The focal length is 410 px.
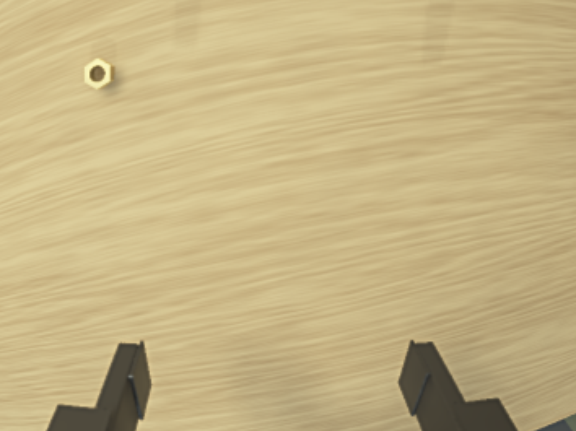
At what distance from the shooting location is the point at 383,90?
193mm

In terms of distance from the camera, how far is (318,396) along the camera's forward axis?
0.824 ft

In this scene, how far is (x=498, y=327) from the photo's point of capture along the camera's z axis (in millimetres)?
248

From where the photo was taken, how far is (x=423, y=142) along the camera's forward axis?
0.668 feet

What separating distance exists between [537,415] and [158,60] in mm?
391

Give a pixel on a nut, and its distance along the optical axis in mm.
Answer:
(93, 67), 171 mm

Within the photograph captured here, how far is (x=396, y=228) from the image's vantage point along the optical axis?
0.218m

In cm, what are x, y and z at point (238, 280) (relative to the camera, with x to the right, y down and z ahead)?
(-2.7, 3.5, 21.9)

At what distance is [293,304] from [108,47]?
6.58 inches

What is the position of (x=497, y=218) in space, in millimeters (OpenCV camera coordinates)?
(123, -1, 222)

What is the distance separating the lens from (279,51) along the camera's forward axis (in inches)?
7.22

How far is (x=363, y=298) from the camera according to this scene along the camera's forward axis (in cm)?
23.0

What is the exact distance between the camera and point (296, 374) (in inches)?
9.59
